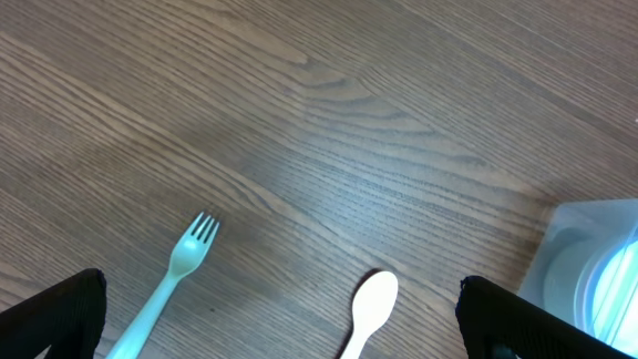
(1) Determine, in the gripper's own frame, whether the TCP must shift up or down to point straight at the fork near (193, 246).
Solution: down
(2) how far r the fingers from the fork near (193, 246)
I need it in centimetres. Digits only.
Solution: 21.9
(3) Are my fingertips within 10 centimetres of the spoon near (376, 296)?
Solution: nope
